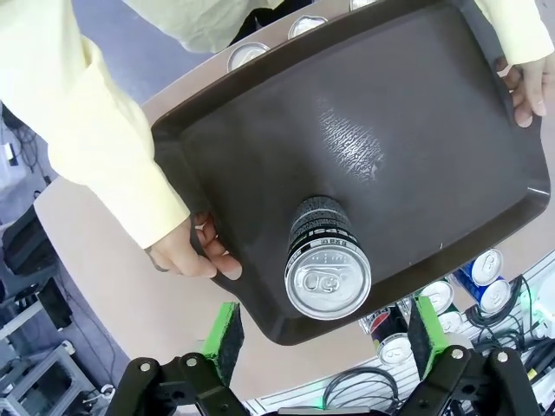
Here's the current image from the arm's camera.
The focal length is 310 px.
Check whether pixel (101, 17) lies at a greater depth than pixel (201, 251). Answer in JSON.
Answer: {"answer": true}
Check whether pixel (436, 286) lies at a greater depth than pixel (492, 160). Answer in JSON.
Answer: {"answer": true}
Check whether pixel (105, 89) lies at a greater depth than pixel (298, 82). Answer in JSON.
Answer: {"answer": false}
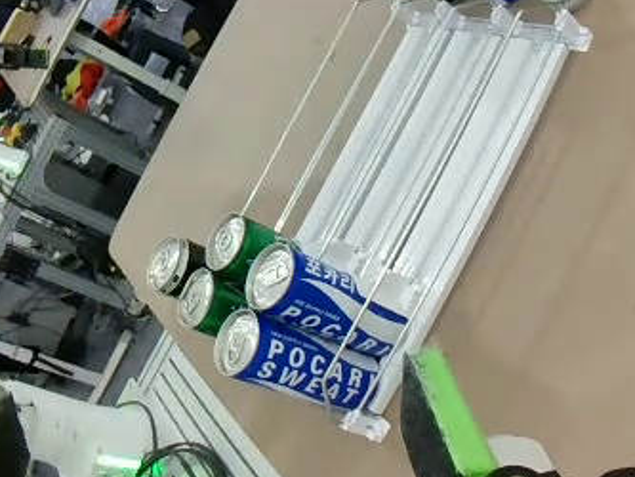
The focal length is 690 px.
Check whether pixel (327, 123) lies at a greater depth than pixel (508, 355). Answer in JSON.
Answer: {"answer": true}
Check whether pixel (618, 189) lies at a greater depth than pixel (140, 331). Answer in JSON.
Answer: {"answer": false}
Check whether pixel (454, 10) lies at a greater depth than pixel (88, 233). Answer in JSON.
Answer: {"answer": false}
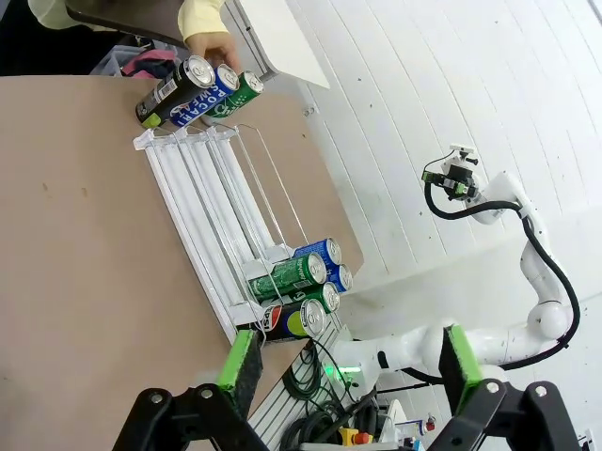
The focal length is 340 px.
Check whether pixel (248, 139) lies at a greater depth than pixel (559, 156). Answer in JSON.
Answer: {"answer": false}
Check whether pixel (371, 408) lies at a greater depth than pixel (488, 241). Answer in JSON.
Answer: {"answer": false}
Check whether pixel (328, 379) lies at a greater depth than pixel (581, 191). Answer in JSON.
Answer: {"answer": false}
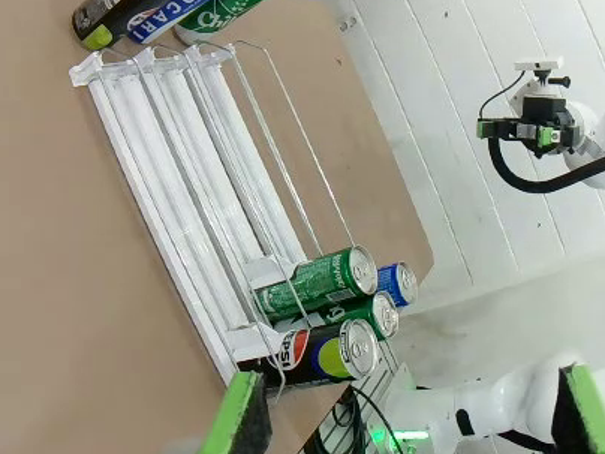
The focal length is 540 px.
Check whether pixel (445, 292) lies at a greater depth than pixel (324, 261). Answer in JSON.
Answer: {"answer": true}
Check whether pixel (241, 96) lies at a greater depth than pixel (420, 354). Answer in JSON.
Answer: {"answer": false}
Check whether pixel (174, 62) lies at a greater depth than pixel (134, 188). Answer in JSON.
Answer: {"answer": true}
